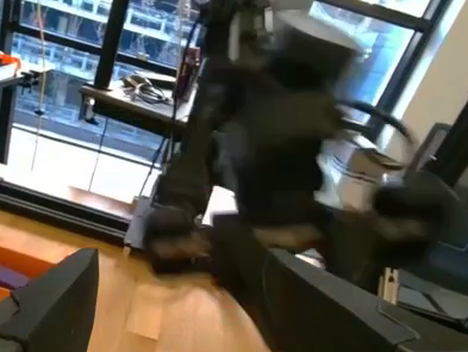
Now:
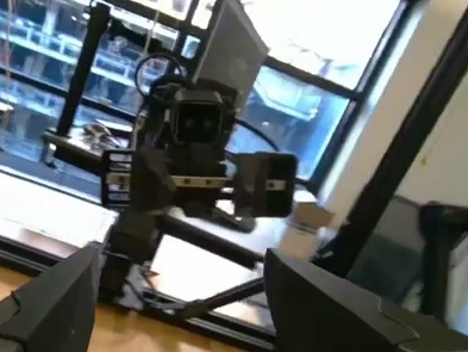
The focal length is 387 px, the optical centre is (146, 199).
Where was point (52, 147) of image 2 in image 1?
[91, 102]
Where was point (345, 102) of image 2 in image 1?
[410, 32]
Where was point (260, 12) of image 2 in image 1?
out of view
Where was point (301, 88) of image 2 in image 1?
[356, 26]
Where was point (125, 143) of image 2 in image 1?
[168, 93]
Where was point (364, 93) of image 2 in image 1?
[433, 22]
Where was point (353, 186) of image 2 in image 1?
[417, 130]
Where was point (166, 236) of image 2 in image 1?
[216, 188]
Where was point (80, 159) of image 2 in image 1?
[121, 111]
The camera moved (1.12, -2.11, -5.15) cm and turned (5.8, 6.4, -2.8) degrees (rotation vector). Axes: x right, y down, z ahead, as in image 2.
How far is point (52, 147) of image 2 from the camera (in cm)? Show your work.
In image 1: (91, 102)
Lens distortion: small
With the camera's turn undone = (91, 102) rotated by (-5.8, -6.4, 2.8) degrees = (51, 138)
Parallax in y = 138 - 147 = -9 px, too small to triangulate
Estimated depth ≈ 120.9 cm
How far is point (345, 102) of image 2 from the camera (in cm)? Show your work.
In image 1: (410, 32)
Lens distortion: small
With the camera's turn undone = (410, 32) rotated by (-5.8, -6.4, 2.8) degrees = (349, 96)
Parallax in y = 96 - 102 = -6 px, too small to triangulate
Estimated depth ≈ 340.8 cm
